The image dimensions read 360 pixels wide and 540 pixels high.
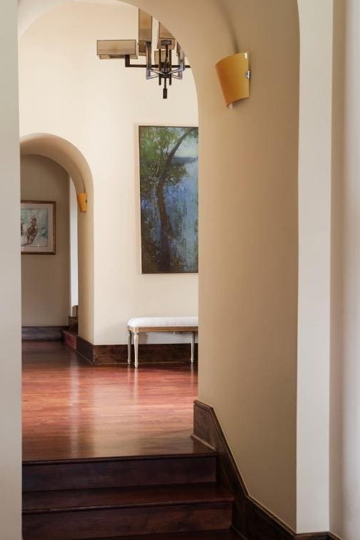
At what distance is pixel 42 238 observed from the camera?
1514cm

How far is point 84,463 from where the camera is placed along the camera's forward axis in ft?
15.8

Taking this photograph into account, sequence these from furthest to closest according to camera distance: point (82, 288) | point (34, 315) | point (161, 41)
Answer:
point (34, 315) > point (82, 288) > point (161, 41)

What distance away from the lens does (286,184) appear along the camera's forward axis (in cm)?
395

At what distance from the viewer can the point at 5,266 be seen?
11.9 ft

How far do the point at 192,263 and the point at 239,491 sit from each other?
6035 millimetres

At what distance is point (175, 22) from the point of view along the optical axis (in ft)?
17.7

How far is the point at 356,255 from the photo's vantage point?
366 centimetres

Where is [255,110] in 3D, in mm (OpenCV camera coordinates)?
(448, -942, 4399)

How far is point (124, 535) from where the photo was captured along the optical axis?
4.57 metres

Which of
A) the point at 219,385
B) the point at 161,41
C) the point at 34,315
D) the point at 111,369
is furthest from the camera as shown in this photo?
the point at 34,315

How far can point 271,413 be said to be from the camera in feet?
13.7

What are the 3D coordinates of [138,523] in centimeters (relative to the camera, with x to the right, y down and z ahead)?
(-25, 156, 457)

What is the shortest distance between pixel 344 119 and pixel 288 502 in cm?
201

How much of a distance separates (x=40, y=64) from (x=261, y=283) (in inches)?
261

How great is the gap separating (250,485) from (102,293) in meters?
6.15

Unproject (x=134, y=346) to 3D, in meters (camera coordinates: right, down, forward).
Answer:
(-0.61, 1.03, 10.07)

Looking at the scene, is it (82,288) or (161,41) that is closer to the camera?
(161,41)

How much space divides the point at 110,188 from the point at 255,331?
246 inches

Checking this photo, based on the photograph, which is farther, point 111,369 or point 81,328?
point 81,328

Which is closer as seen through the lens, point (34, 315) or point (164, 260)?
point (164, 260)

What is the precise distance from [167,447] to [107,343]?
5206 millimetres

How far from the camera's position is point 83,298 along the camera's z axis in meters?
11.6
